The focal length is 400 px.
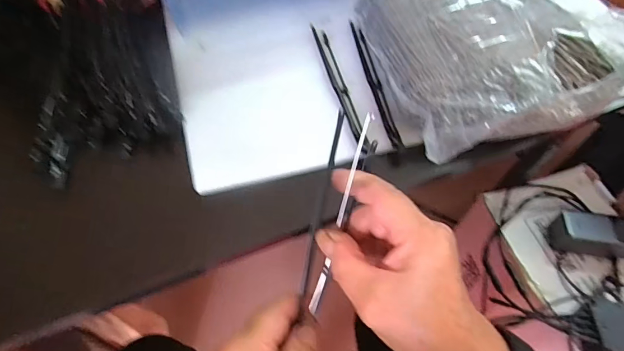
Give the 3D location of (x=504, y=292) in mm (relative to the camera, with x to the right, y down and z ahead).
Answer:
(296, 180, 611)

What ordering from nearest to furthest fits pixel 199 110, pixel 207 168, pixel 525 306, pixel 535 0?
pixel 207 168
pixel 199 110
pixel 535 0
pixel 525 306

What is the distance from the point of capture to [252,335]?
23.0cm

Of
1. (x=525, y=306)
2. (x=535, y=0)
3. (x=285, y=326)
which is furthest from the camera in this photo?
(x=525, y=306)

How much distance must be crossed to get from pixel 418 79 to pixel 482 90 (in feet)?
0.177

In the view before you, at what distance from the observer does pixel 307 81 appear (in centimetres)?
42.5

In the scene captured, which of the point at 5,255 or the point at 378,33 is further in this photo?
the point at 5,255

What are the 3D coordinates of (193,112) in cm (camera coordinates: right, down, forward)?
(-11.3, -5.9, 37.7)

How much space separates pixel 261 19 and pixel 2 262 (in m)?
0.584

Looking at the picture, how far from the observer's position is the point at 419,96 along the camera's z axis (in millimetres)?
343

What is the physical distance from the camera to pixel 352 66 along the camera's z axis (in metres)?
0.417

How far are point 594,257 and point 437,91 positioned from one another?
532 mm

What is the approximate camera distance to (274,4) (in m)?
0.465

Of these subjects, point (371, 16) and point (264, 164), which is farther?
point (371, 16)

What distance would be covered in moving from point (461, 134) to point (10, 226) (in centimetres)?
68.2

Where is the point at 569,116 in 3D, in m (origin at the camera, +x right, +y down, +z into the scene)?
(0.232, -0.053, 0.357)

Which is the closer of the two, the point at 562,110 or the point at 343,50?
the point at 562,110

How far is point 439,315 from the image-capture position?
0.697ft

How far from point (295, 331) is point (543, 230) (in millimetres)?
608

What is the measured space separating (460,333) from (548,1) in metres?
0.382

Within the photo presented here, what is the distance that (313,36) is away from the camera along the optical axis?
0.444m

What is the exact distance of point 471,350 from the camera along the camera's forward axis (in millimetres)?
219

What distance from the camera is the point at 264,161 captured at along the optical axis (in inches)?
14.52
